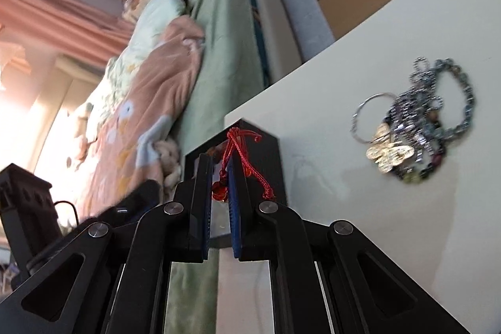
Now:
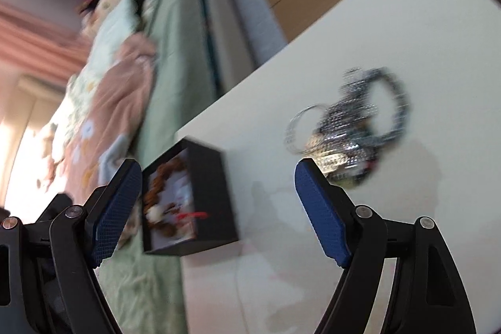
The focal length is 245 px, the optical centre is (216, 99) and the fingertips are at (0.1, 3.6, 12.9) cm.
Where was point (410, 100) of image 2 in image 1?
[475, 94]
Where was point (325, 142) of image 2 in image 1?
[394, 132]
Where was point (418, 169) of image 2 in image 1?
[483, 166]
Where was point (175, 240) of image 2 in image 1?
[217, 231]
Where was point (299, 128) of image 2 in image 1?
[364, 117]
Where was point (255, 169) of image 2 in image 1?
[313, 158]
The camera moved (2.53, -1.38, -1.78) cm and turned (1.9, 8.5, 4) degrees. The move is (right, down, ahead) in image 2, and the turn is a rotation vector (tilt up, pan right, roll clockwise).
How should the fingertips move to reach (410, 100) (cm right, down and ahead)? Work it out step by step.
In image 1: (475, 94)
Lens distortion: too large to triangulate
Depth by eye ~ 14.9 cm
Right of the camera ~ 15.4 cm
Down from the camera ~ 0.1 cm
From the fingertips = (right, down, depth) - fingertips = (15.4, 0.1, 14.9) - (0.1, 3.6, 12.9) = (15.3, -3.5, 2.0) cm
Would the fingertips close on that exact spot? no
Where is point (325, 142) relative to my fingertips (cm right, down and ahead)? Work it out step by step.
In image 1: (394, 132)
Lens distortion: too large to triangulate
Depth by eye ~ 19.3 cm
Right of the camera ~ 9.3 cm
Down from the camera ~ 3.7 cm
From the fingertips = (right, down, depth) - fingertips = (9.3, 3.7, 19.3) - (0.1, 3.6, 12.9) = (9.2, 0.1, 6.4) cm
Would the fingertips close on that exact spot? no
